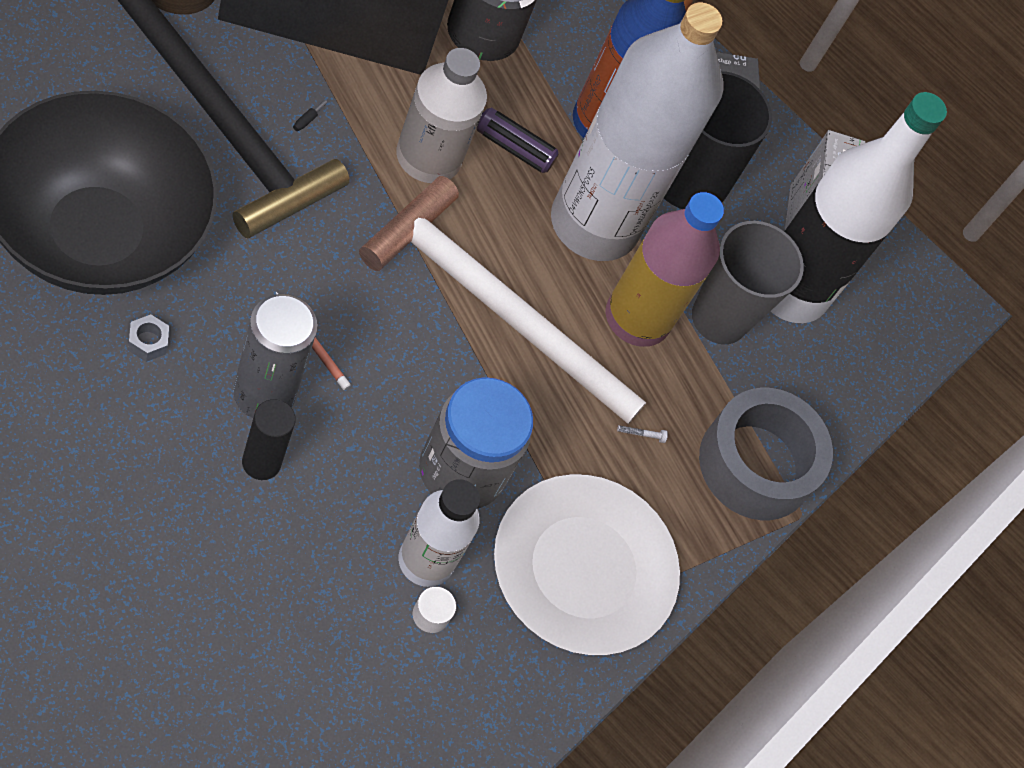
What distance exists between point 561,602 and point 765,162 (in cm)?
52.7

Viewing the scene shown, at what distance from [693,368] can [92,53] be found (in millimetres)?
621

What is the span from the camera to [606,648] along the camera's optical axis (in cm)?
153.8

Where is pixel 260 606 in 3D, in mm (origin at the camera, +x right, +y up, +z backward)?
(-203, -180, -1498)

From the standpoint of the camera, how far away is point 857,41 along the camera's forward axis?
9.993 feet

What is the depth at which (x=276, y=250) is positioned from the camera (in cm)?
165.0

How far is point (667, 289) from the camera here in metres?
1.604

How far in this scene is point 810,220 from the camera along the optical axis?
1640 millimetres

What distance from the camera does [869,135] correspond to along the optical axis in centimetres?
296.2

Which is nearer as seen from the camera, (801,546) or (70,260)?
(70,260)

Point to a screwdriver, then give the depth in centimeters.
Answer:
(517, 140), 173.4 centimeters

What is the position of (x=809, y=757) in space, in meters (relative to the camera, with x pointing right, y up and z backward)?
(0.394, -0.495, -2.455)

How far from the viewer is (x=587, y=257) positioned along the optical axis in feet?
5.652

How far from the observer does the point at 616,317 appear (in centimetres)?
168.0

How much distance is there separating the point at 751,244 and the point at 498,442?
341 mm

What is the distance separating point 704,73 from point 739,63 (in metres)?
0.348

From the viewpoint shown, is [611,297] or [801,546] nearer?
[611,297]
